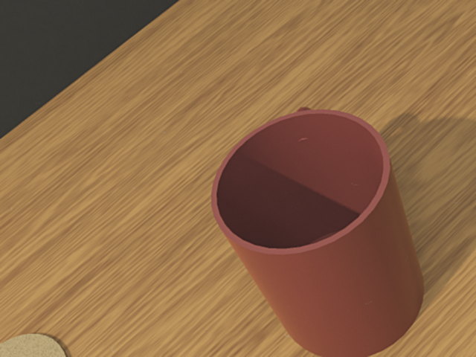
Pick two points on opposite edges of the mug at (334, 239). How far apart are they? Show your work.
Physical size ~ 14.1 cm
Endpoints: (265, 124), (396, 341)
Size in pixels = sqrt((396 - 265)**2 + (341 - 124)**2) = 253 px
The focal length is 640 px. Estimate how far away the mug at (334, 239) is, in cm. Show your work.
Distance from the camera = focal length * physical size / size in pixels = 640 * 14.1 / 253 = 35.7 cm
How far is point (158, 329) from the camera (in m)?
0.422
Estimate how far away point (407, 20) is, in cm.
53.2
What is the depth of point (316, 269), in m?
0.293
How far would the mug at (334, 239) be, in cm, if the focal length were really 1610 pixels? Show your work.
Distance from the camera = focal length * physical size / size in pixels = 1610 * 14.1 / 253 = 89.7 cm
